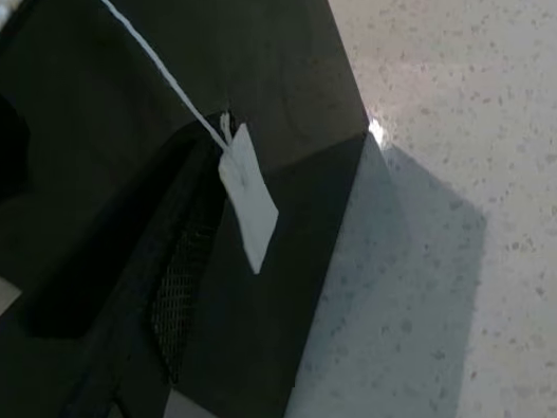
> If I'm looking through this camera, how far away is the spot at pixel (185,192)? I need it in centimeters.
10.2 centimeters
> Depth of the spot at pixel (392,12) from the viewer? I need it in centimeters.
30.9 centimeters
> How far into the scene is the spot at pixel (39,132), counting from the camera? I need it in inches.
4.9 inches
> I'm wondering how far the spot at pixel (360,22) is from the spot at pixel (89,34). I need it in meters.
0.199 meters
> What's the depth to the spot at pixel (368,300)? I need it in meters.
0.237 meters
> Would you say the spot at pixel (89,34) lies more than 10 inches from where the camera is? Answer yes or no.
no
